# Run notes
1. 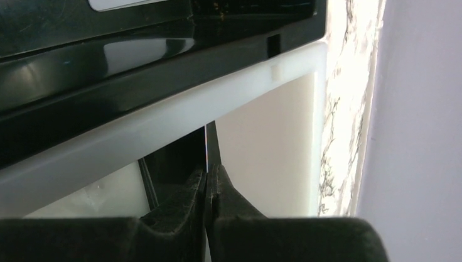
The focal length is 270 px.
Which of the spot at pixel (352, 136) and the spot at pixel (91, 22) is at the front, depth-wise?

The spot at pixel (91, 22)

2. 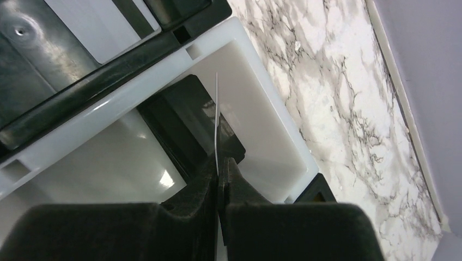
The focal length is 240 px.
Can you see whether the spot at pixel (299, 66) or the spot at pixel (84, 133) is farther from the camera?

The spot at pixel (299, 66)

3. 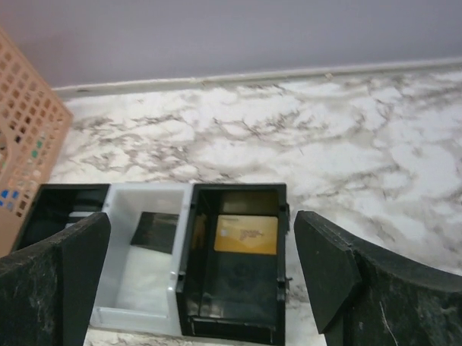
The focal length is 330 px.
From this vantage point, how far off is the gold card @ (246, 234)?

459 millimetres

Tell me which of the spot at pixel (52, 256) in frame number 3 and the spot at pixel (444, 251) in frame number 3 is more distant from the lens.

The spot at pixel (444, 251) in frame number 3

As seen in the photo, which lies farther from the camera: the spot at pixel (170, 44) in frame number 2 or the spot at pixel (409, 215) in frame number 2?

The spot at pixel (409, 215) in frame number 2

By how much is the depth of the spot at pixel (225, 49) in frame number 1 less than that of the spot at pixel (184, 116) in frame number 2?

114 millimetres

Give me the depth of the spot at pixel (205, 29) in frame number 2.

123 millimetres

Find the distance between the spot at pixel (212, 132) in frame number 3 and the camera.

577 millimetres

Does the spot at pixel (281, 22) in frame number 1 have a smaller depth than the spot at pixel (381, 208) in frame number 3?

Yes

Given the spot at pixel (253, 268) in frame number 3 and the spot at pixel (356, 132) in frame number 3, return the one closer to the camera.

The spot at pixel (253, 268) in frame number 3

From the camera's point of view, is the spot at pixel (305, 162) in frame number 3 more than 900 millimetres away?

No

